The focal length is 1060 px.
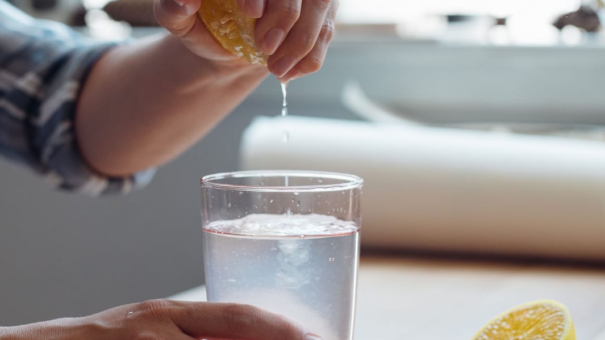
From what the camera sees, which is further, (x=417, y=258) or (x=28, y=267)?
(x=28, y=267)

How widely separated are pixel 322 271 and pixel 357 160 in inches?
26.6

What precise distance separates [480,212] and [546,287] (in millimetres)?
159

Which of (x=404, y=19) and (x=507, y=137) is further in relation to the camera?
(x=404, y=19)

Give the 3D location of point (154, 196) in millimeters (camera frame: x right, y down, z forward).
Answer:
(-281, 50, 2013)

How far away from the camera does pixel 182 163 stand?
6.52 ft

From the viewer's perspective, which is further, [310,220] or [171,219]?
[171,219]

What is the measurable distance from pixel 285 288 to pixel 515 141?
748 millimetres

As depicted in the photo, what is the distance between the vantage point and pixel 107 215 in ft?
6.70

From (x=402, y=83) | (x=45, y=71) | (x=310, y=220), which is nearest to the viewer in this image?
(x=310, y=220)

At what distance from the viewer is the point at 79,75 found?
118 cm

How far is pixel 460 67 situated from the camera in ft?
5.98

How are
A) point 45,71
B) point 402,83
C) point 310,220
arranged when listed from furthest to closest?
point 402,83 → point 45,71 → point 310,220

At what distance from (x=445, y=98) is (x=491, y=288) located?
0.70m

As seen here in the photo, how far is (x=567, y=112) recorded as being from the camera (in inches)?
69.8

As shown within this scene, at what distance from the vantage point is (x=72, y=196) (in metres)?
2.06

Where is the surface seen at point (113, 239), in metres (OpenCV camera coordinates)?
(-0.37, 0.13, 2.05)

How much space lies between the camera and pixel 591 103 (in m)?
1.75

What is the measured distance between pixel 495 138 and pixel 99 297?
990 millimetres

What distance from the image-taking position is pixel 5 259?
2149 mm

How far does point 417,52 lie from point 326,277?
46.5 inches

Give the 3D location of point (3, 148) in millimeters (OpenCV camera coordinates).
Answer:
(-353, -25, 1249)

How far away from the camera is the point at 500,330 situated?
81 centimetres
